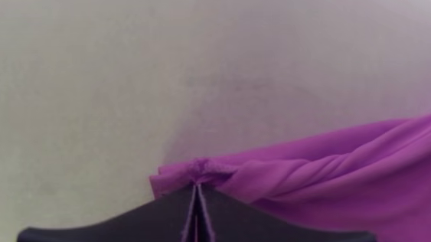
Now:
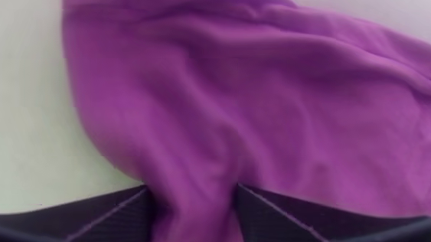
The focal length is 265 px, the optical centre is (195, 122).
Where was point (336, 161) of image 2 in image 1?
out of view
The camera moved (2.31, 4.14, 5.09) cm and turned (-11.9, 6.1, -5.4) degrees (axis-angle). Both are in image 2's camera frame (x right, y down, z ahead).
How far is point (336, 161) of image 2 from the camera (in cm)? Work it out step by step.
Match in image 1: out of view, so can't triangulate
Estimated depth ~ 11.7 cm
